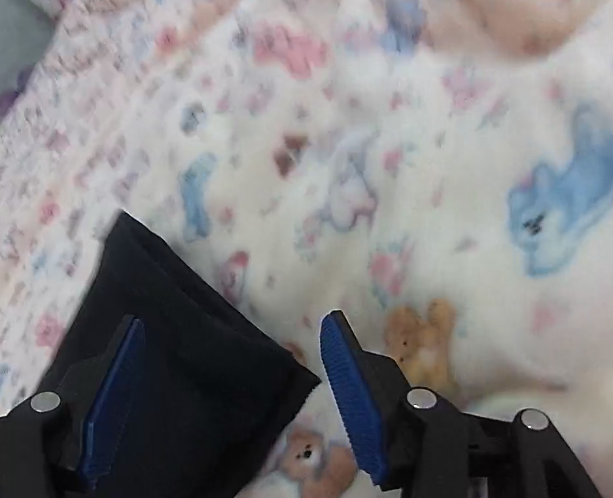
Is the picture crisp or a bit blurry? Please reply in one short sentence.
The picture is a bit soft and blurry, especially in the printed pattern.
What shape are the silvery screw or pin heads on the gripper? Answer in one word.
Round
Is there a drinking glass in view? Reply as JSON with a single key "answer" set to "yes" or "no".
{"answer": "no"}
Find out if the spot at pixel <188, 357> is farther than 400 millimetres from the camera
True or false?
false
